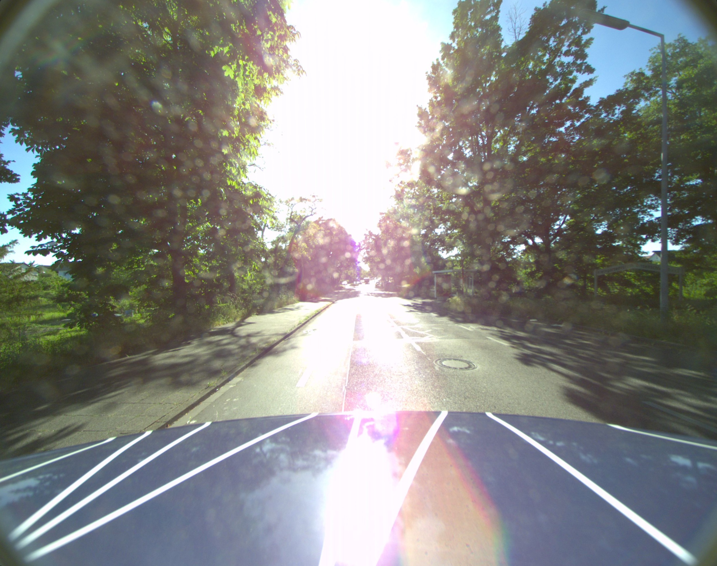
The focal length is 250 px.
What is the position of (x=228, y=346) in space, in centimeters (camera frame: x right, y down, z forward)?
(-348, 160, 666)

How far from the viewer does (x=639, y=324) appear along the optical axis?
277 inches

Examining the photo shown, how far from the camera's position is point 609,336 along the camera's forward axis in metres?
6.99

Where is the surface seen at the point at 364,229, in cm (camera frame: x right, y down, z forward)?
(90, -1079, 4854)

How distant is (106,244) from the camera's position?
6.97m

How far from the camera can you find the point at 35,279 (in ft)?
31.0

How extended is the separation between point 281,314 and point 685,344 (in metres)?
13.6

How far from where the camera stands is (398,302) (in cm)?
2056

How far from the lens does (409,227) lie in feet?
93.0

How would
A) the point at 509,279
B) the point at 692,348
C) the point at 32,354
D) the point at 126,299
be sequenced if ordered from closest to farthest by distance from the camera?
1. the point at 32,354
2. the point at 692,348
3. the point at 126,299
4. the point at 509,279

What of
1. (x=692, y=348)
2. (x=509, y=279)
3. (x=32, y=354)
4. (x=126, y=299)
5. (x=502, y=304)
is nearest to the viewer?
(x=32, y=354)

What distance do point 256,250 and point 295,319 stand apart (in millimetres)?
3839

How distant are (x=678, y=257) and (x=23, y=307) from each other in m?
31.7

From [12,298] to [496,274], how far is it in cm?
3494

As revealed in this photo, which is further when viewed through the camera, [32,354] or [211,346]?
[211,346]

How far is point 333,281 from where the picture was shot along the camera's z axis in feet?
172

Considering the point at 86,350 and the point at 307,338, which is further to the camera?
the point at 307,338

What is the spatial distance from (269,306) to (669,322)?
15.4 metres

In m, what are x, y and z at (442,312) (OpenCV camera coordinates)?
(4.55, 1.49, 13.81)

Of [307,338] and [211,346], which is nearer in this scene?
[211,346]

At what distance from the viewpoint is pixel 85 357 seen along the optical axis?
490 cm

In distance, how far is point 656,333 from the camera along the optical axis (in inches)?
237

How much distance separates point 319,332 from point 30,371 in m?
6.15
